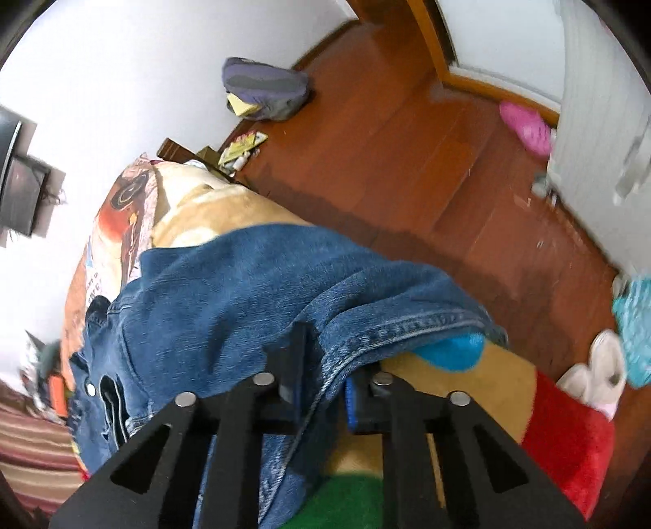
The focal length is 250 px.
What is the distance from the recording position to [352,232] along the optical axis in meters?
0.75

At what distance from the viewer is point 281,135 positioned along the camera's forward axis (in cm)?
108.5

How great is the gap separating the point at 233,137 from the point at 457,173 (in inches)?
48.31

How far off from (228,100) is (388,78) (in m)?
0.83

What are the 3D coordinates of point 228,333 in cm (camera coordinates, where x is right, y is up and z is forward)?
(-5.0, -3.6, 13.3)

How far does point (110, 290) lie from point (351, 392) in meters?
0.58

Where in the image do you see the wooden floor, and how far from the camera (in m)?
(407, 142), 0.711 m

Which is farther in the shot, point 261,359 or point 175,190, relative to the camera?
point 175,190

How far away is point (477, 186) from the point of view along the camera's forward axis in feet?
1.85

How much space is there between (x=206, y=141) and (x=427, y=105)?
1.16 m

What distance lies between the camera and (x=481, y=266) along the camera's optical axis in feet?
1.73

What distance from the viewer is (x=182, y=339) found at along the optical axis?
0.14m

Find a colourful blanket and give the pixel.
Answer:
(487, 386)

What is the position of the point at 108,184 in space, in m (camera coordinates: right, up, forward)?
(-1.131, 0.468, 0.957)

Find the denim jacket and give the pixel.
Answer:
(243, 293)

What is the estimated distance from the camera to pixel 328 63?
108.3 cm

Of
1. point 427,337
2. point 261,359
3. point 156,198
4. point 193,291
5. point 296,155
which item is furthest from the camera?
point 296,155

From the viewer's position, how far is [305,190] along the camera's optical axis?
89.5 cm

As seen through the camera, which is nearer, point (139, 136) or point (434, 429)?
point (434, 429)

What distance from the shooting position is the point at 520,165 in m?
0.50
